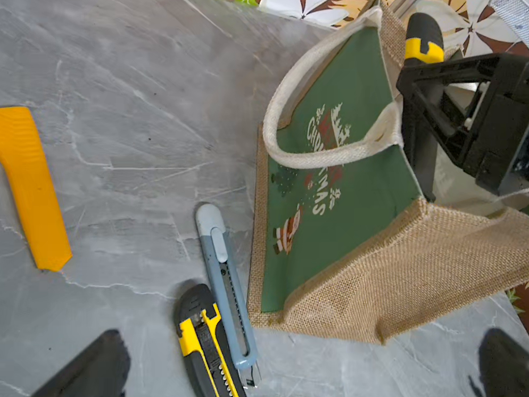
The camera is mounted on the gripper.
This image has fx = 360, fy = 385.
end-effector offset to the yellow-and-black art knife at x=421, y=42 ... 8.9 centimetres right / 3.5 centimetres up / 20.7 centimetres forward
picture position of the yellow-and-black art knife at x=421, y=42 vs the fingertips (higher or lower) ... higher
